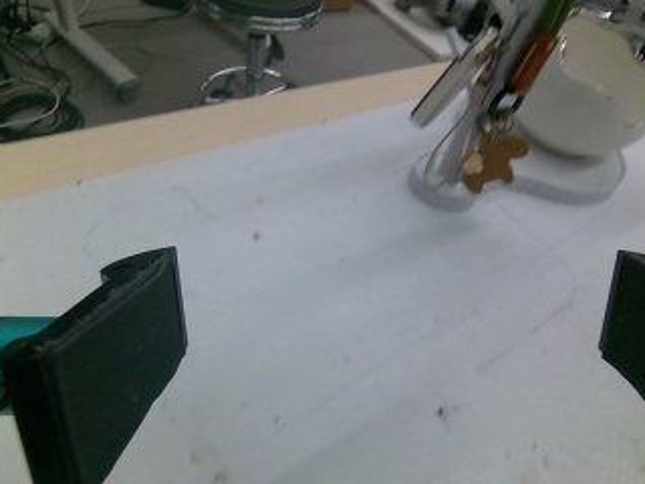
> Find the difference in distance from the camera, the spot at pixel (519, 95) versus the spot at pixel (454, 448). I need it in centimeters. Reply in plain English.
The difference in camera distance, the spot at pixel (519, 95) minus the spot at pixel (454, 448), is 5.6 centimetres.
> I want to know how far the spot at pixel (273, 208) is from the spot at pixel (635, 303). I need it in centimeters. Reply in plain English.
A string stretched from the spot at pixel (273, 208) to the spot at pixel (635, 303) would measure 25.1 centimetres.
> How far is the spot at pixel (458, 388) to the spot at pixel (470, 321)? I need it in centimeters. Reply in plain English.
The estimated distance from the spot at pixel (470, 321) to the spot at pixel (458, 388) is 4.8 centimetres.
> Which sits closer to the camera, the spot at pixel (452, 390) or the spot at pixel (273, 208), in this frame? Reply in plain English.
Weighing the spot at pixel (452, 390) against the spot at pixel (273, 208) for camera distance, the nearer is the spot at pixel (452, 390).
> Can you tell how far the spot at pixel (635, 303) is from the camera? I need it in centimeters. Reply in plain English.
The camera's distance to the spot at pixel (635, 303) comes out to 8.2 centimetres.
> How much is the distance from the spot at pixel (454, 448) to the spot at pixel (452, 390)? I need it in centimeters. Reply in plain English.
Straight-line distance, the spot at pixel (454, 448) to the spot at pixel (452, 390): 3.2 centimetres.
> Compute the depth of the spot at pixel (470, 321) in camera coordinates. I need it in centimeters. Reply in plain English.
The spot at pixel (470, 321) lies at roughly 27.3 centimetres from the camera.
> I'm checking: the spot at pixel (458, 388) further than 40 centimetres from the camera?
no
